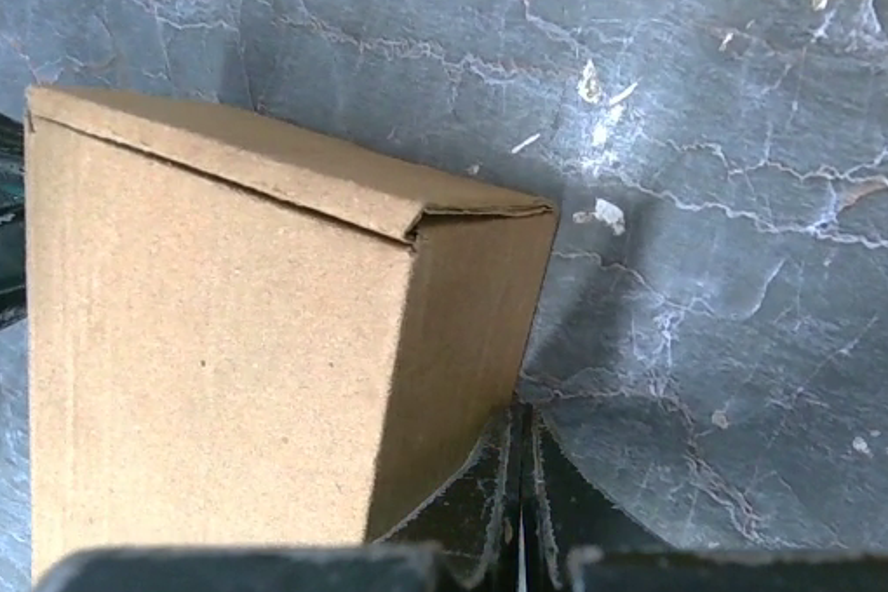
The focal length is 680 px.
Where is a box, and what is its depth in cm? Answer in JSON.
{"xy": [282, 314], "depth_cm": 10.9}
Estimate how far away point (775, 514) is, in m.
0.134
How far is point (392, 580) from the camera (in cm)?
3.3
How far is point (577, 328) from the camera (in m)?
0.144
